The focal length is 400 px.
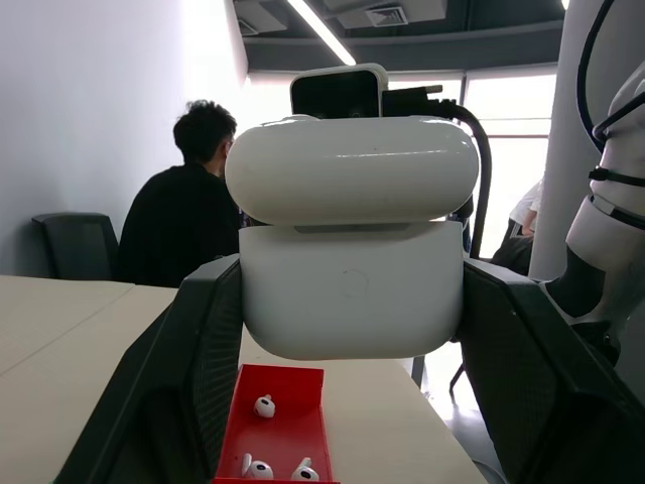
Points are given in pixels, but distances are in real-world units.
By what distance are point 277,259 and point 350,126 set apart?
32 millimetres

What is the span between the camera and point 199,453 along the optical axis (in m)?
0.07

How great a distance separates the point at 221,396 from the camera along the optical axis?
7.4 cm

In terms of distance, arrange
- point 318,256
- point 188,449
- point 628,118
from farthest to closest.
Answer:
1. point 628,118
2. point 318,256
3. point 188,449

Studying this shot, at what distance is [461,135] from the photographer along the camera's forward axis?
3.05 inches

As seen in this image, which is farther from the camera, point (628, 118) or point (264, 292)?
point (628, 118)

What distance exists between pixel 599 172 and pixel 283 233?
1.005 feet

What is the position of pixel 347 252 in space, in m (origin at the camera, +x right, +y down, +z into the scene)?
(0.006, 0.002, 0.085)

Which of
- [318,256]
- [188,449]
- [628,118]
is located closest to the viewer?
[188,449]

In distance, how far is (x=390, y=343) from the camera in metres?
0.09

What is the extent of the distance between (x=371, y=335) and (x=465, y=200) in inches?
1.34

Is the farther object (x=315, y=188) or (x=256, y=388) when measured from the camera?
(x=256, y=388)

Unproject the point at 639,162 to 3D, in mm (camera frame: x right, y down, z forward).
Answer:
(220, -56, 268)

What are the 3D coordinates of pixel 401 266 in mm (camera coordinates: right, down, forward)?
(17, 5, 84)

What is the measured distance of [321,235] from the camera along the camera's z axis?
86 millimetres

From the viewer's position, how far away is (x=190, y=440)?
6.3 centimetres

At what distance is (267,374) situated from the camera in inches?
13.74

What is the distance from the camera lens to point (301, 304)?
8.5 cm

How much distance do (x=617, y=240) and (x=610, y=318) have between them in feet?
0.21

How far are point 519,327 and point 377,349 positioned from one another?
0.098 feet

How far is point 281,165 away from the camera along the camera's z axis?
0.248ft

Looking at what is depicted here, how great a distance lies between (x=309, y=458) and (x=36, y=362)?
322mm

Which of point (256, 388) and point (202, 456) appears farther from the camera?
point (256, 388)
